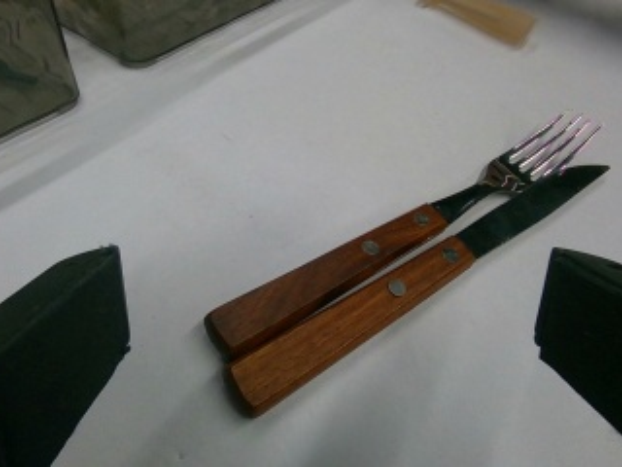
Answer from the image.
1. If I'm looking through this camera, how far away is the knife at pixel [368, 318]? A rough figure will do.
13 centimetres.
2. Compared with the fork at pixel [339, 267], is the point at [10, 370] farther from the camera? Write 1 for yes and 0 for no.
0
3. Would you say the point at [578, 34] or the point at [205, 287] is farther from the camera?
The point at [578, 34].
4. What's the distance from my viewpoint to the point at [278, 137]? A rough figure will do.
19 centimetres.
